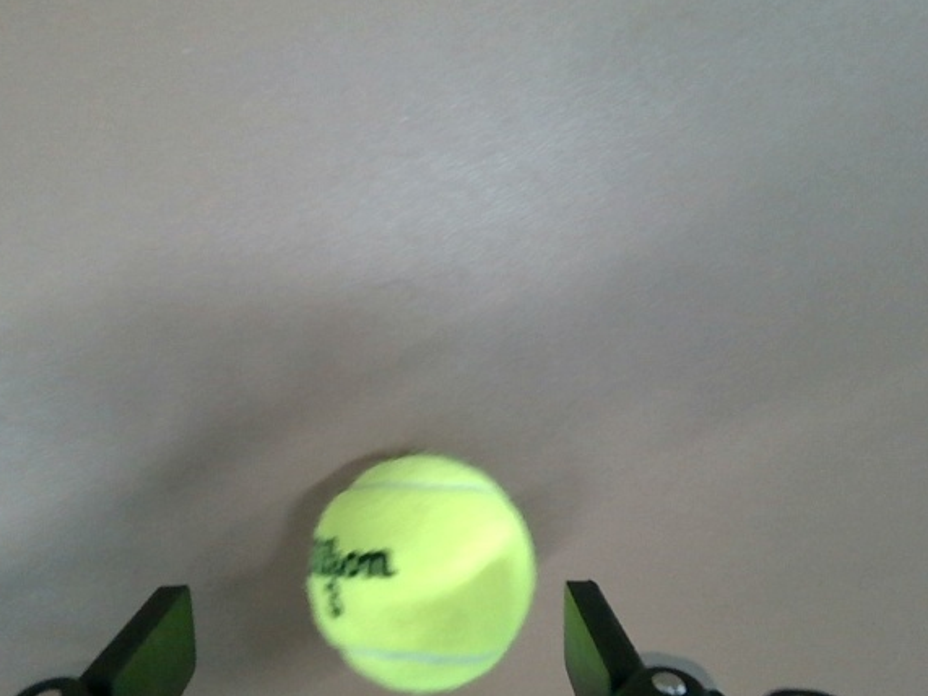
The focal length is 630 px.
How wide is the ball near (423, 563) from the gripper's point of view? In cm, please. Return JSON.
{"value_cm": 6.6}
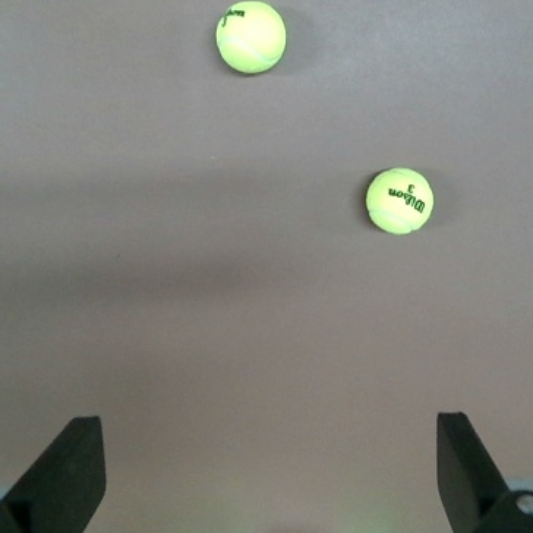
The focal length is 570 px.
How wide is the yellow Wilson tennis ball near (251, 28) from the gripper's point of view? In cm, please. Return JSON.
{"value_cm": 6.5}
